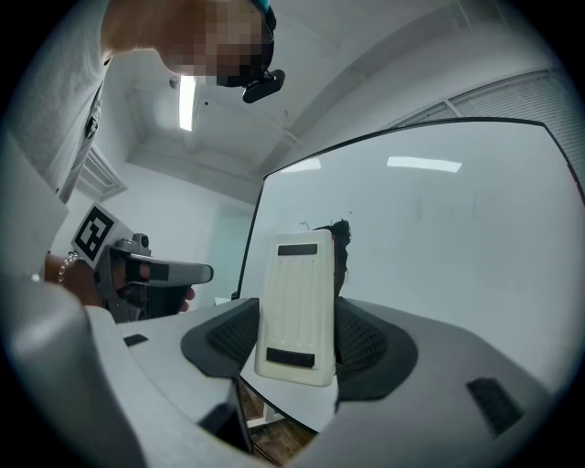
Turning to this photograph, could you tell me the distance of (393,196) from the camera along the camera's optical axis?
27.0 cm

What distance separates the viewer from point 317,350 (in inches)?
2.71

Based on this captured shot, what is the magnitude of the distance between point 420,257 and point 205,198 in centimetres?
287.1

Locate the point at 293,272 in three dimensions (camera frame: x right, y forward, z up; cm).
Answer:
(-0.1, 9.4, -2.7)

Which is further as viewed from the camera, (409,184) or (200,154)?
(200,154)

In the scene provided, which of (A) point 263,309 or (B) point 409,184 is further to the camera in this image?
(B) point 409,184

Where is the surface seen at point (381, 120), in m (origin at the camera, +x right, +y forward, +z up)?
(0.724, 0.857, 0.966)

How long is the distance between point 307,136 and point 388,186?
2.103 m

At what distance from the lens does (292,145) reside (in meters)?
2.006

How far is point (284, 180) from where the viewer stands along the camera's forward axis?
21.13 inches

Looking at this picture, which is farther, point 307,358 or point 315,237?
point 315,237

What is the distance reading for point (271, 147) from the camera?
228.9cm

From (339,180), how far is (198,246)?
2511 millimetres

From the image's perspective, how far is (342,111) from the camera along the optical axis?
1.322 metres

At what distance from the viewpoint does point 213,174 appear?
2376mm

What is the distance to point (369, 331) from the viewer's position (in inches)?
1.99

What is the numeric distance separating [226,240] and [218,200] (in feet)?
2.559
